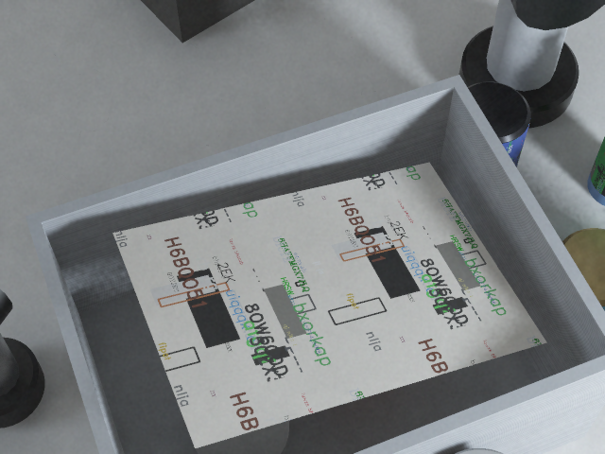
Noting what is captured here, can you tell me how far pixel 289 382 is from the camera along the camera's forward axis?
799mm

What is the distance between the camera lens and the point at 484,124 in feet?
3.044

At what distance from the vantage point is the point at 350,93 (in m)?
1.162

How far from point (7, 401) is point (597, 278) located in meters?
0.553

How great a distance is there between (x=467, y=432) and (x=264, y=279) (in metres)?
0.201

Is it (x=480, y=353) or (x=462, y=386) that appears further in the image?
(x=462, y=386)

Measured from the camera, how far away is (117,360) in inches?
39.17

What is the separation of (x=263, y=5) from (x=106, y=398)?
50.6 cm

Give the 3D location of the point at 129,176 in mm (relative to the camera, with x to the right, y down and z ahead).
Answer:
(-181, -53, 1107)

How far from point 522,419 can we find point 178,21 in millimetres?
595

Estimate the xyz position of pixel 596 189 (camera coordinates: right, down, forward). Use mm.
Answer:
(298, -38, 1077)

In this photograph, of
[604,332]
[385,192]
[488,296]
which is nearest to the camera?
[604,332]

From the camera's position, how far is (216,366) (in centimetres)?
80.1

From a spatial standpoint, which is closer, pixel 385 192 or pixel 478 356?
pixel 478 356

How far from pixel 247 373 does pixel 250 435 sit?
0.083 m

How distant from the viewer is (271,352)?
815 mm

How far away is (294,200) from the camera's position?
92.2 cm

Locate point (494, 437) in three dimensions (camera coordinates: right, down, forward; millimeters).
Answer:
(153, 167, 843)

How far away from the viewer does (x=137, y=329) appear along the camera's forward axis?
1012 millimetres

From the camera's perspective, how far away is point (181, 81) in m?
1.172

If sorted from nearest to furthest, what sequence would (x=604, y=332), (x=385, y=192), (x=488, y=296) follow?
(x=604, y=332), (x=488, y=296), (x=385, y=192)

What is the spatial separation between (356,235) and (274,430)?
0.178 meters
